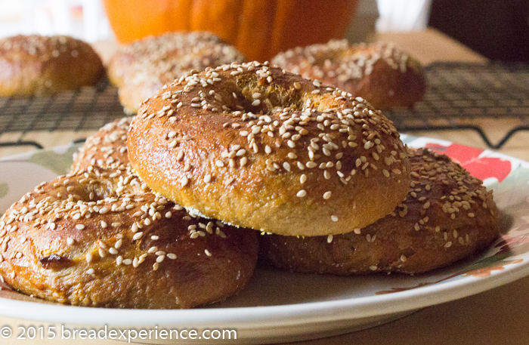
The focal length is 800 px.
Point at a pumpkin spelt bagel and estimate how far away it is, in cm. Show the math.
Pixel: (270, 152)
Edge pixels: (131, 125), (408, 177)
Apparent span = √((408 - 131)² + (177 - 125)²) = 282 px
Actual span ≈ 9.8 cm
Depth = focal length × actual span / apparent span = 800 × 9.8 / 282 = 27.8 cm
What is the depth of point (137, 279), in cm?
27.1
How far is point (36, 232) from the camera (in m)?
0.280
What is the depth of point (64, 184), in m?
0.309
